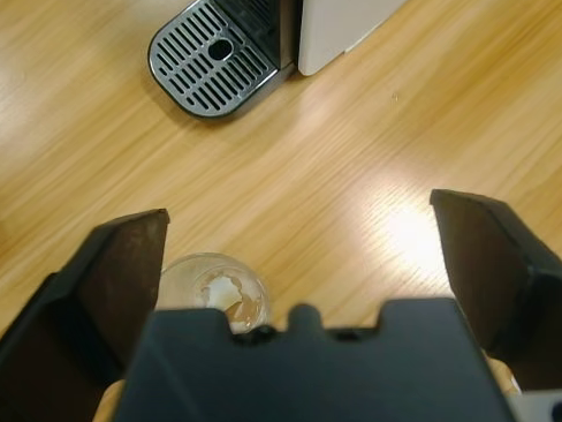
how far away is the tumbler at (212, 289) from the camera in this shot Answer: around 10.6 inches
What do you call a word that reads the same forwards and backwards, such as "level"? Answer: a palindrome
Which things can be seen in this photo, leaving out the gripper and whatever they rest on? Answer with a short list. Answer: clear round cup, slotted drip tray of a machine
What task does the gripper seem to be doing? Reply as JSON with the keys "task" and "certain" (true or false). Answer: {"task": "picking up or placing a clear cup near a drink machine", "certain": false}
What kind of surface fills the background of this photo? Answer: light brown wood-grain surface
